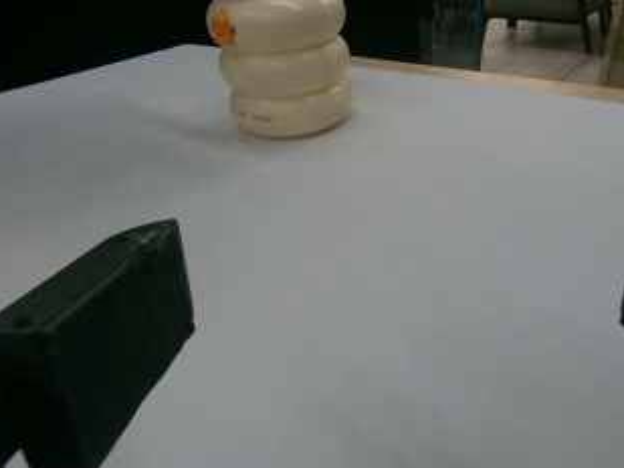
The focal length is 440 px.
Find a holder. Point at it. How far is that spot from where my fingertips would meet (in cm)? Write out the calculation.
Where the fingertips would meet: pixel (409, 267), depth ~ 11.2 cm
Holder: pixel (281, 69), depth ~ 31.6 cm
Ahead = object depth - fingertip depth = 31.6 - 11.2 = 20.4 cm
Right of the fingertips ~ -7.6 cm
Down from the fingertips ~ -13.1 cm
Distance = sqrt(ahead**2 + right**2 + down**2) = sqrt(20.4**2 + (-7.6)**2 + (-13.1)**2) = 25.4 cm
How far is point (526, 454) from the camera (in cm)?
13.9
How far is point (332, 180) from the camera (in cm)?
29.3
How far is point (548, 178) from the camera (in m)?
0.276
